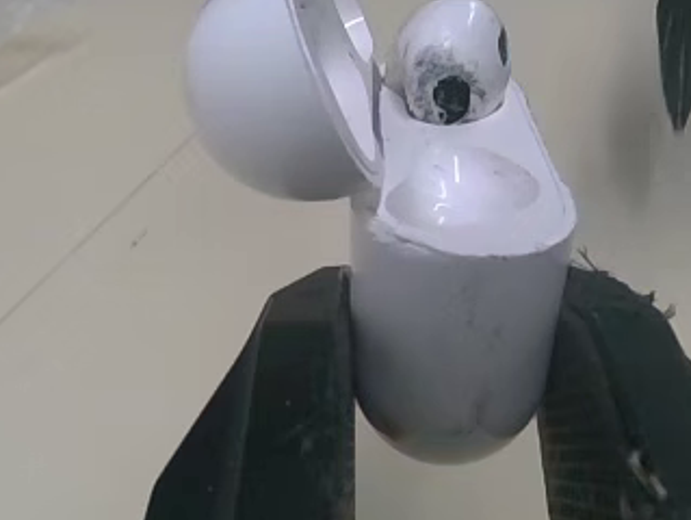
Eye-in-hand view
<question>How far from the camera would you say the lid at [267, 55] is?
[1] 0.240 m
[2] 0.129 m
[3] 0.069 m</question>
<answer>3</answer>
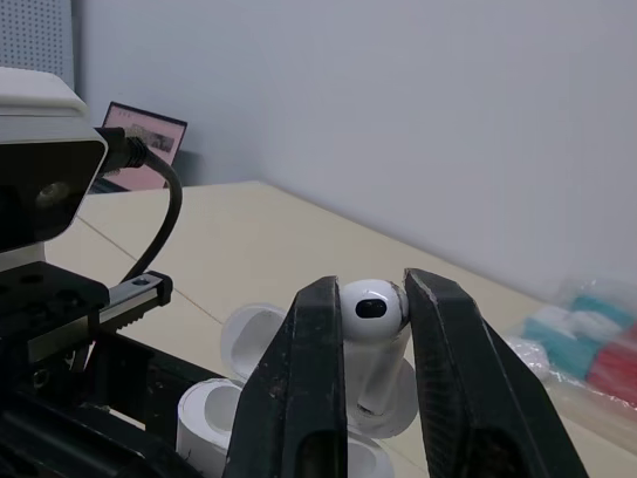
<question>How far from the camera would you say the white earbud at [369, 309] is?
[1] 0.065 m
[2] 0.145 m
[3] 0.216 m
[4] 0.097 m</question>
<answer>4</answer>
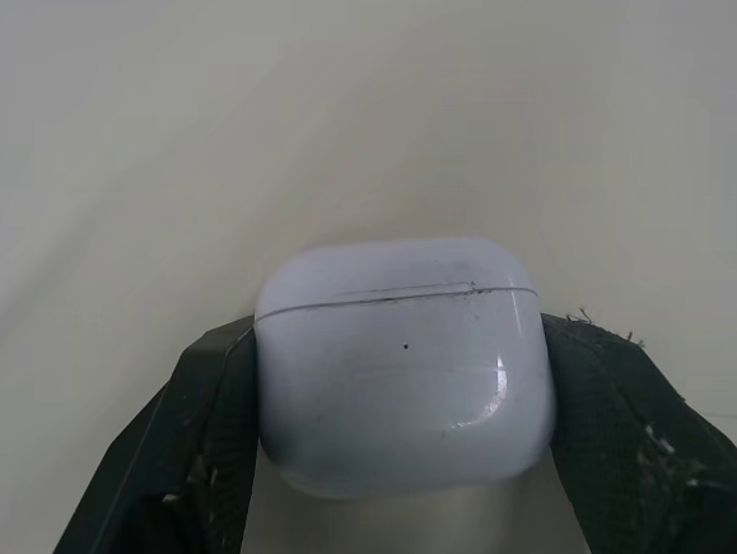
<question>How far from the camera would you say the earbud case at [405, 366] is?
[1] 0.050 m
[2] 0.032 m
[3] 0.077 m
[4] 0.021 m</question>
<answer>3</answer>
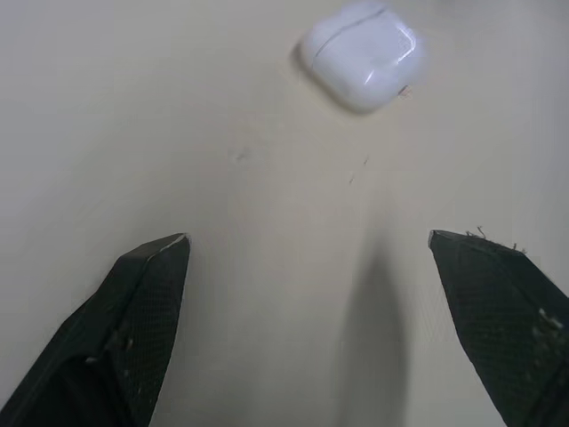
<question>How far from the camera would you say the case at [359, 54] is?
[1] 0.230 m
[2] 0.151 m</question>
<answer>2</answer>
